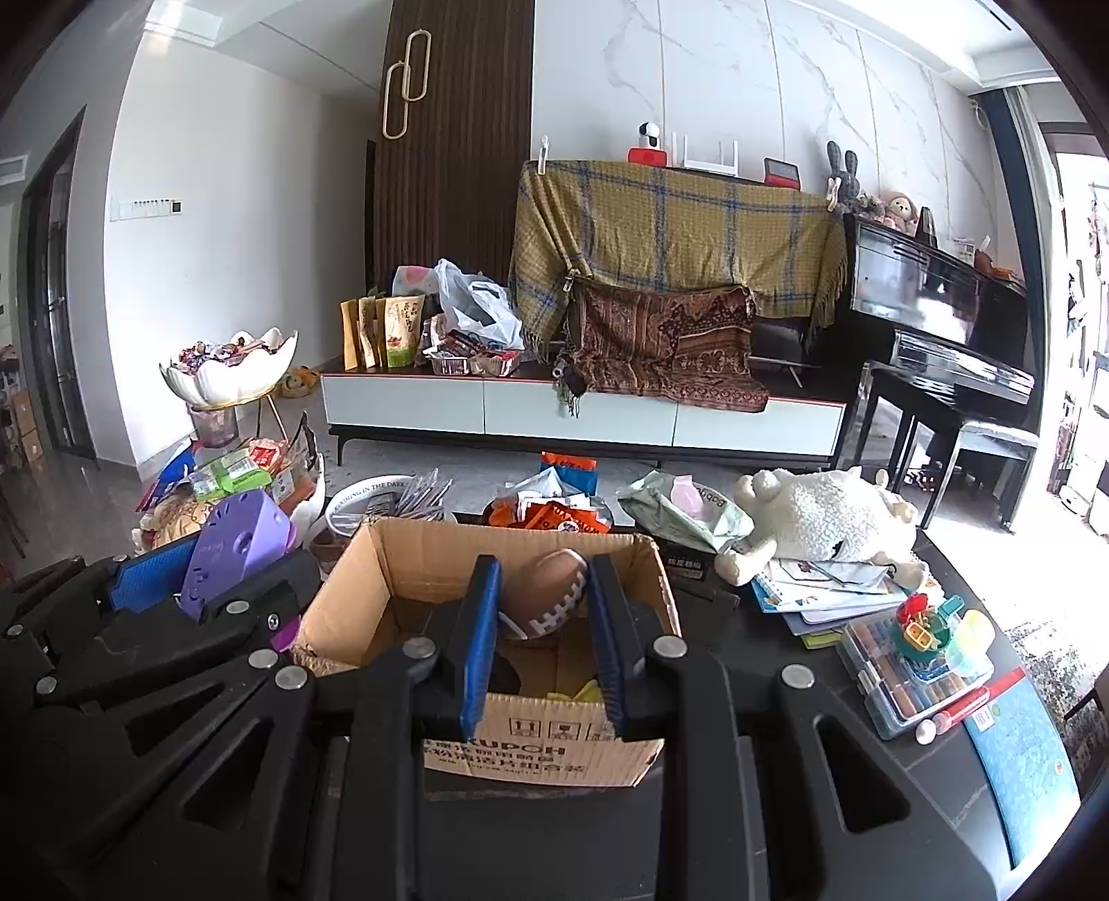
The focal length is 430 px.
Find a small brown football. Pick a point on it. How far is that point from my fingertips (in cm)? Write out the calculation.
Where the fingertips would meet: pixel (546, 568), depth ≈ 12.9 cm
Small brown football: pixel (540, 595), depth ≈ 11.2 cm
Ahead = object depth − fingertip depth = 11.2 − 12.9 = -1.7 cm
Right of the fingertips ≈ -0.2 cm
Down from the fingertips ≈ 0.3 cm
Total distance = √(ahead² + right² + down²) = √((-1.7)² + (-0.2)² + 0.3²) = 1.7 cm
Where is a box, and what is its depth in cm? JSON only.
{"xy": [529, 739], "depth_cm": 21.2}
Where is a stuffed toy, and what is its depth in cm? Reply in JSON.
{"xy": [841, 518], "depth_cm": 41.9}
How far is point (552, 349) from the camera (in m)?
1.536
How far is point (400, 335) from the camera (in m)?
1.481
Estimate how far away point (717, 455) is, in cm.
141.3
